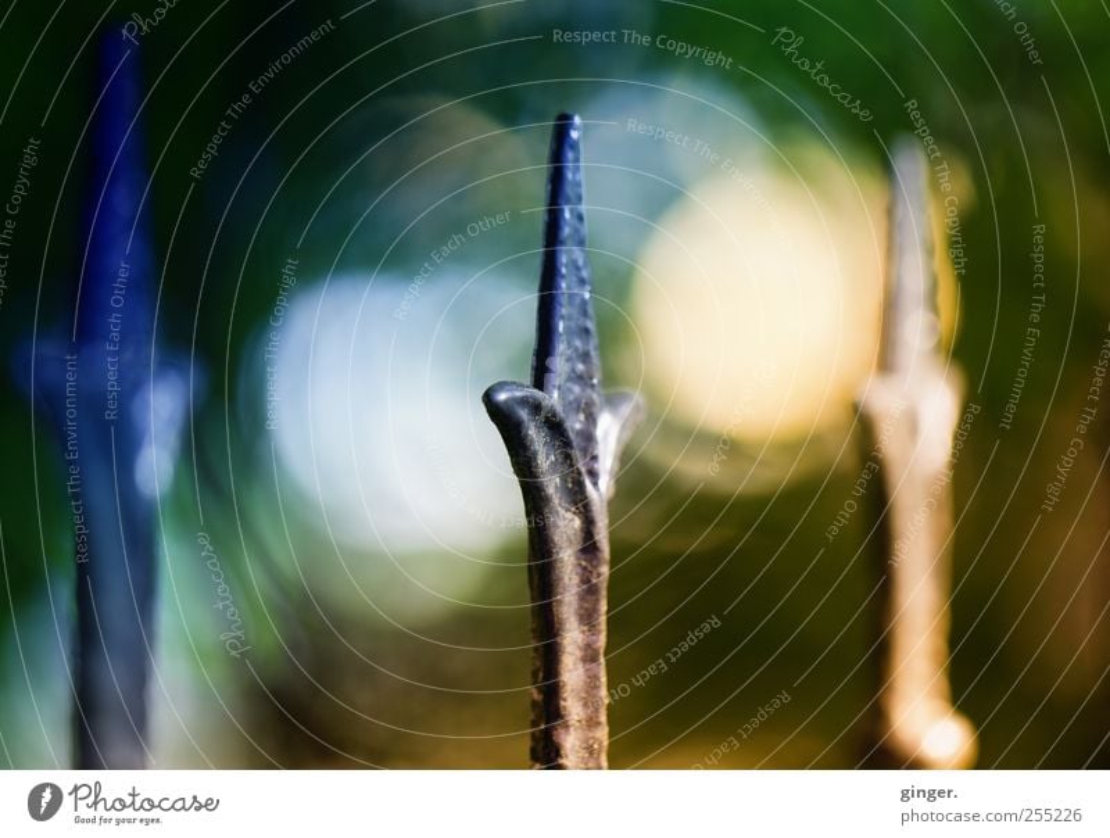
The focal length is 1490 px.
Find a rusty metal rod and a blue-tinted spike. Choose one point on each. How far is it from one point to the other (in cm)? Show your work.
Rusty metal rod: pixel (566, 480), depth ≈ 30.7 cm
Blue-tinted spike: pixel (568, 300), depth ≈ 30.9 cm
Difference in the image plane ≈ 3.7 cm
Depth difference = 30.9 − 30.7 = 0.2 cm
Distance = √(difference in the image plane² + depth difference²) = √(3.7² + 0.2²) = 3.7 cm
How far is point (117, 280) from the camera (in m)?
0.445
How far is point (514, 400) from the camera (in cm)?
29.9
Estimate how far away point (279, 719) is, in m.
0.461
